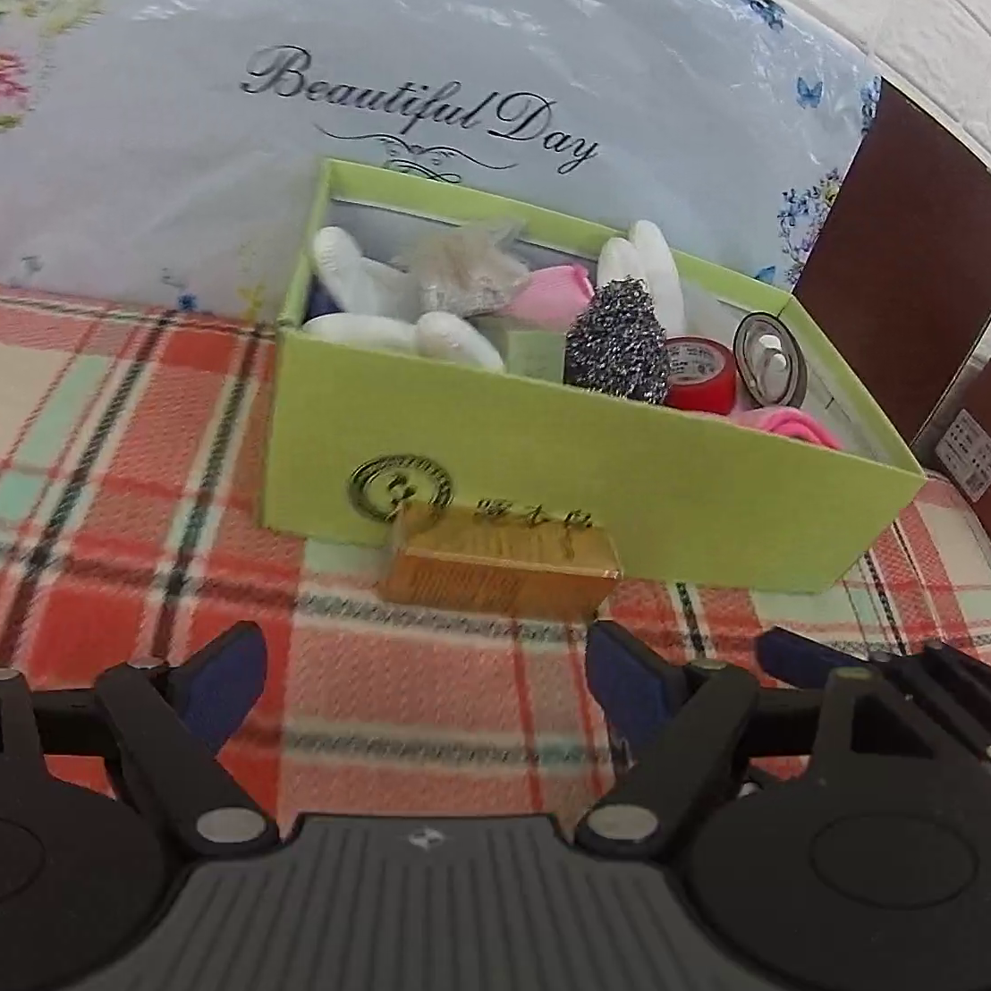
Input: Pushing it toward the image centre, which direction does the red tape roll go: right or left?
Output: Left.
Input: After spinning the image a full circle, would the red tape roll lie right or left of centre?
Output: Right.
